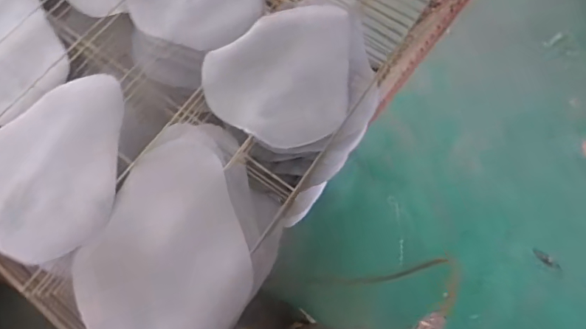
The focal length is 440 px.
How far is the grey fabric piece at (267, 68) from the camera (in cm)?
63.0
